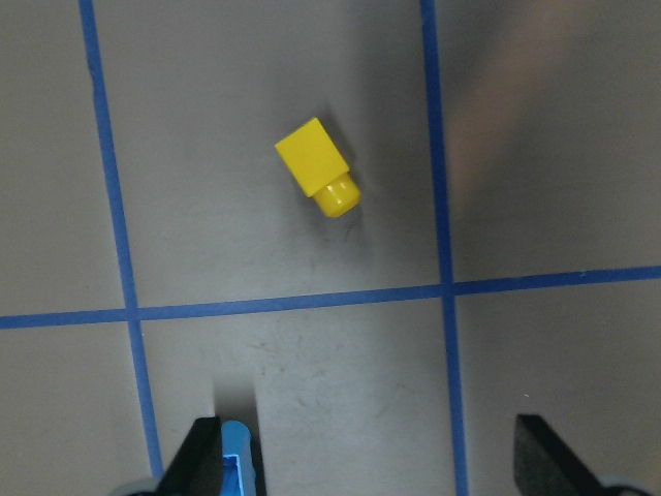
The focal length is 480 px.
Q1. Give the depth of point column 615, row 178 relative to the camera.
A1. About 34.6 cm.

Q2. How far is point column 568, row 115 from where the picture was taken?
A2. 34.0 cm, roughly.

Q3. What's the z-distance of point column 294, row 330 from the camera?
A3. About 36.4 cm.

Q4. What's the camera depth reading for point column 111, row 204?
A4. Its depth is about 35.1 cm.

Q5. does the camera sit more than 18 cm from point column 103, row 145
A5. yes

Q6. What's the z-distance of point column 126, row 184 from the camera?
A6. Around 34.9 cm.

